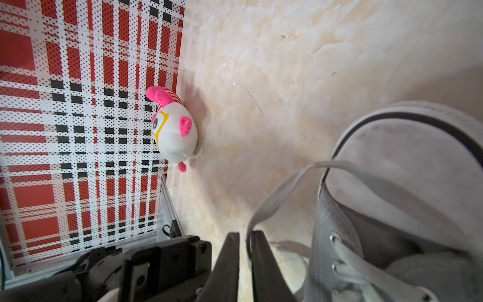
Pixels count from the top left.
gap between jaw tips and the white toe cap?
Roughly 90mm.
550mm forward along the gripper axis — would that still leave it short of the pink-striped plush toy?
Nope.
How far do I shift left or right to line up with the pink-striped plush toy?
137mm to the left.
